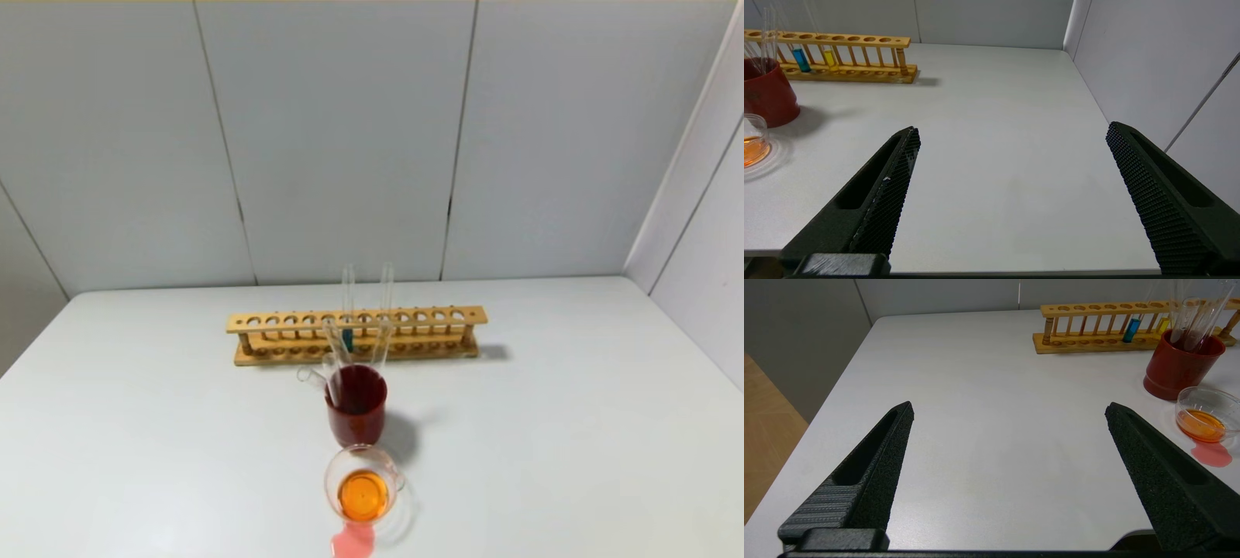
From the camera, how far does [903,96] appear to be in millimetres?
510

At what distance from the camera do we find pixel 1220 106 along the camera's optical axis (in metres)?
0.29

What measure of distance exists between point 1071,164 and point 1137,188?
0.31 meters

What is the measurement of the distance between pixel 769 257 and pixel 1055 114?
47.2 cm

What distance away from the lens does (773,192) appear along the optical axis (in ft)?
1.07

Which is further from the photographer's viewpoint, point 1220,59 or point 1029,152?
point 1029,152

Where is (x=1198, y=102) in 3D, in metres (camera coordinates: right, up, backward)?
(0.260, 0.052, -0.318)

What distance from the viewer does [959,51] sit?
0.68 metres

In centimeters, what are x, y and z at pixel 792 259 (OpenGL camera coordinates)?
(-5.1, -3.0, -6.3)

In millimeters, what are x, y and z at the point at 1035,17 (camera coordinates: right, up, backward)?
(112, 332, -667)

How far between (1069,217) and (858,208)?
0.29 meters

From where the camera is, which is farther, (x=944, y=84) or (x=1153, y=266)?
(x=944, y=84)

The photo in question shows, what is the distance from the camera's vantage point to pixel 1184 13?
33.4 cm

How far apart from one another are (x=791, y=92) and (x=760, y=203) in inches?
7.72

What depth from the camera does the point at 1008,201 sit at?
33.7 centimetres

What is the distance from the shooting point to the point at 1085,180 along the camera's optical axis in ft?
1.24

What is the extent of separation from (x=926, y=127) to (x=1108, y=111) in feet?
1.18

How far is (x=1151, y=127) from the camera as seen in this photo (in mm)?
396

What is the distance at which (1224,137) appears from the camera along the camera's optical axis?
0.28 metres

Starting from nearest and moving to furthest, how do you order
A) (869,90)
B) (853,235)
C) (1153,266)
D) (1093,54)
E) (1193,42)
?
(853,235)
(1153,266)
(1193,42)
(869,90)
(1093,54)

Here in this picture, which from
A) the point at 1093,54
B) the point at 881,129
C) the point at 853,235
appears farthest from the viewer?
the point at 1093,54

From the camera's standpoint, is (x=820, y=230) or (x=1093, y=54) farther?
(x=1093, y=54)

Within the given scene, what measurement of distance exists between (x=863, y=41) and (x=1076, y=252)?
1.658ft
